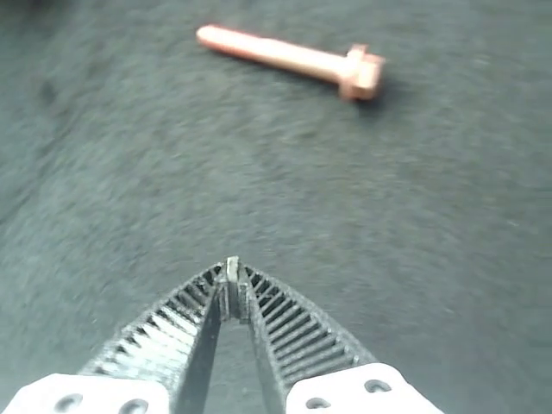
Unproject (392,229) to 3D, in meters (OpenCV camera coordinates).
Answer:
(0.048, 0.011, 0.151)

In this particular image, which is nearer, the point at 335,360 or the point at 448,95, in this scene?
the point at 335,360

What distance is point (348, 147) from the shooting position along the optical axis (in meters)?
0.15

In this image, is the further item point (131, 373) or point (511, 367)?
point (511, 367)

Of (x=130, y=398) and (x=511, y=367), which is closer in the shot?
(x=130, y=398)

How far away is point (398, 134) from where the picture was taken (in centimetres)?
14.9

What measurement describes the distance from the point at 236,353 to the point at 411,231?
0.288ft

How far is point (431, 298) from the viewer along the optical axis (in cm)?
14.9

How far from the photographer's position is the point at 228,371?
0.551 feet

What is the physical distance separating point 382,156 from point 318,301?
0.207 feet

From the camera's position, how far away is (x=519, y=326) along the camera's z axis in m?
0.14

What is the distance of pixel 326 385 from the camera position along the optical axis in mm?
76

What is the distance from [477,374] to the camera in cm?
14.6

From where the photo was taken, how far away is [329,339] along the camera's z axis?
9.1cm

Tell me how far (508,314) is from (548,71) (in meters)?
0.09

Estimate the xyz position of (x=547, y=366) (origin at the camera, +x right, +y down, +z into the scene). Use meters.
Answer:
(0.098, 0.058, 0.136)

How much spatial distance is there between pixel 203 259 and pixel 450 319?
0.331 feet
